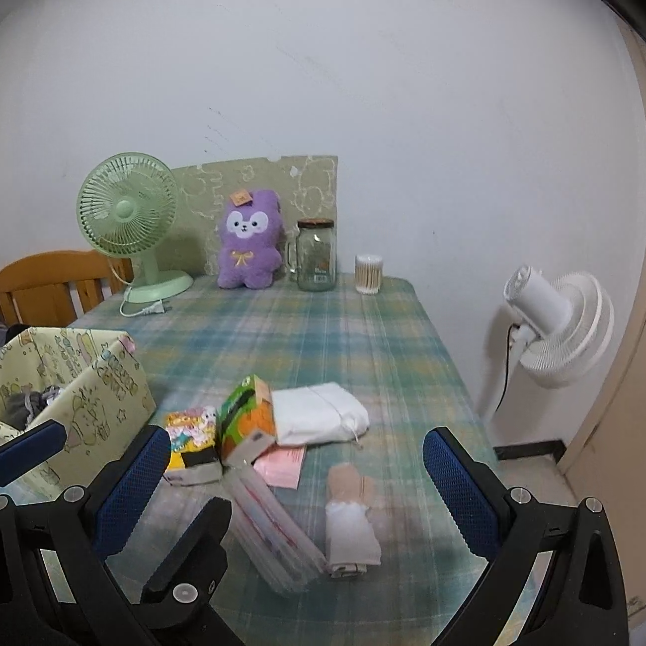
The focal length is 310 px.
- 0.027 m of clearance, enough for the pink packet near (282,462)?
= no
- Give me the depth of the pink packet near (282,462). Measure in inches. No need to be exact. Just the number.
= 10
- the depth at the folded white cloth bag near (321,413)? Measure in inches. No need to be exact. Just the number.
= 10
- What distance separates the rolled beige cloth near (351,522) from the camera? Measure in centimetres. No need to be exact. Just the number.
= 19
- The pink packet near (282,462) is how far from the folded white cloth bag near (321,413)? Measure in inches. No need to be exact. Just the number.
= 2
